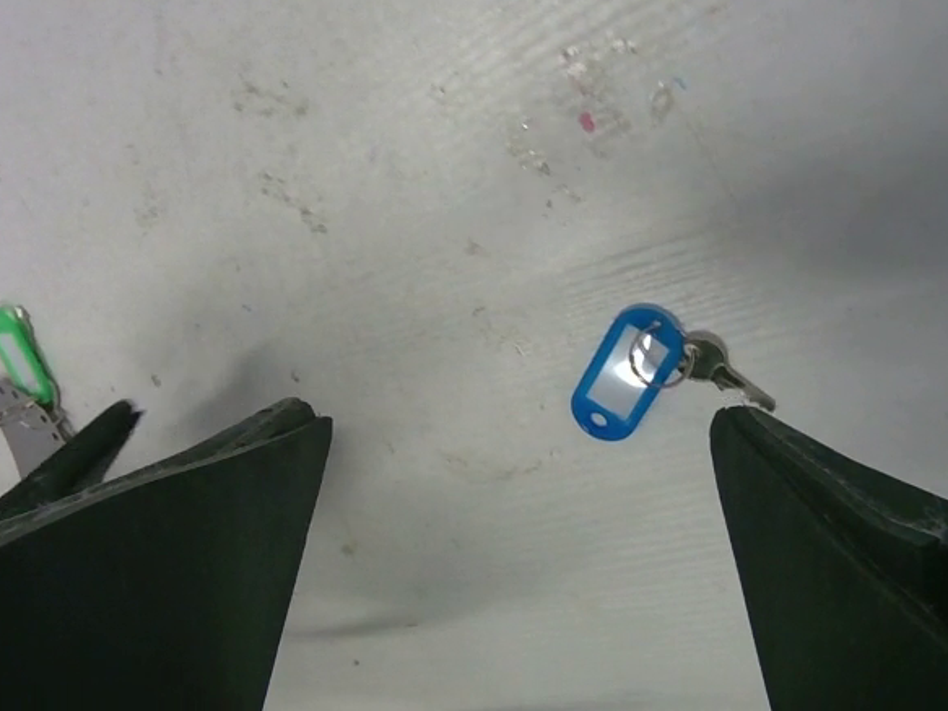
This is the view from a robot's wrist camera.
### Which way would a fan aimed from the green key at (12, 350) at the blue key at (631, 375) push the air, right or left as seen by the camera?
right

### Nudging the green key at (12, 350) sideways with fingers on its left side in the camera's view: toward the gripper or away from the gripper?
toward the gripper

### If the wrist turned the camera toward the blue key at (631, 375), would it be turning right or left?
right

